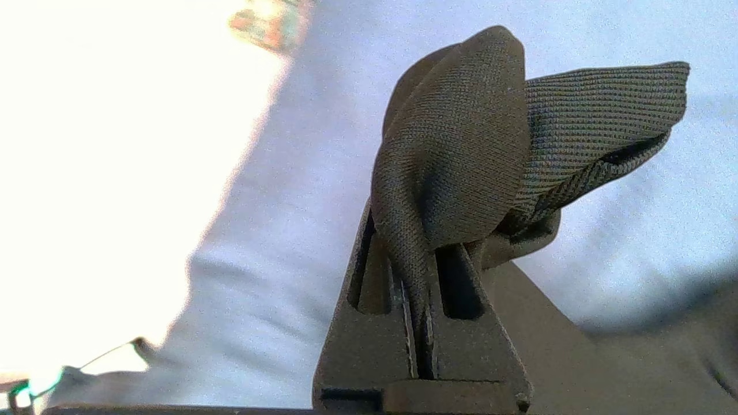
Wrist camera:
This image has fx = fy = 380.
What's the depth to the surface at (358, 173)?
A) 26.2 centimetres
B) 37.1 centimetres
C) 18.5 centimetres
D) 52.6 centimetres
C
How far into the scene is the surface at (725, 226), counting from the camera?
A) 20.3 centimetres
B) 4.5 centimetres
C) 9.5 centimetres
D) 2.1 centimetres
A
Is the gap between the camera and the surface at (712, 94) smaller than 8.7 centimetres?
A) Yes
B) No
B
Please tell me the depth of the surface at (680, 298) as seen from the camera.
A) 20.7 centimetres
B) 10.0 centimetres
A
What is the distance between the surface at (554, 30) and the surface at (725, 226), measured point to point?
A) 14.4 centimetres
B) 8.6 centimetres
A
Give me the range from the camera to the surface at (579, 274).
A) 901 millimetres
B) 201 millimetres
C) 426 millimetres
B
